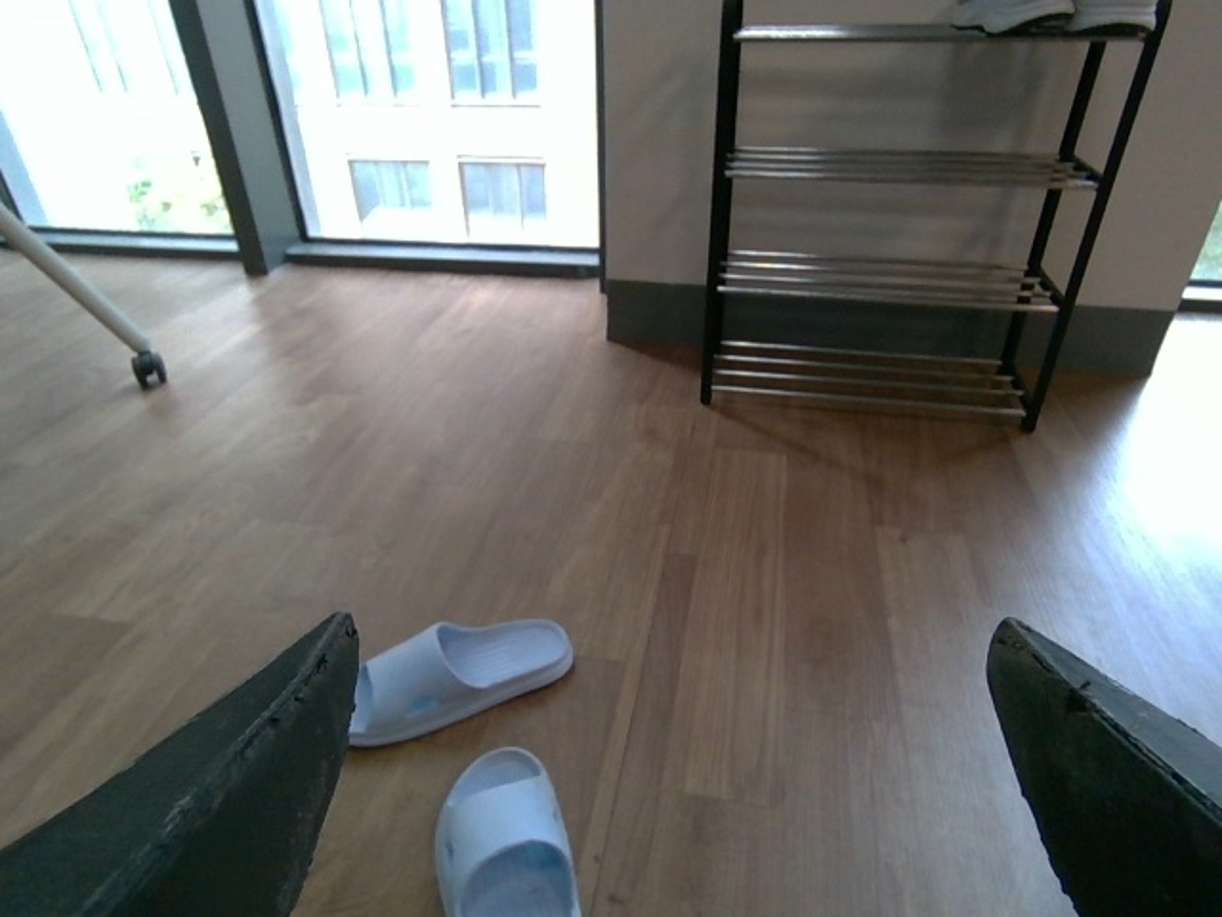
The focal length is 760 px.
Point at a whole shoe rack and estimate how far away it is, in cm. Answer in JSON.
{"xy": [965, 386], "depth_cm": 131.2}
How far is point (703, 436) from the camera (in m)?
1.150
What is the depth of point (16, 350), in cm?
138.0
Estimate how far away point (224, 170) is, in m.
1.709
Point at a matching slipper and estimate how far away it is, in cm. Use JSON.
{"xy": [443, 677], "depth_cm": 71.1}
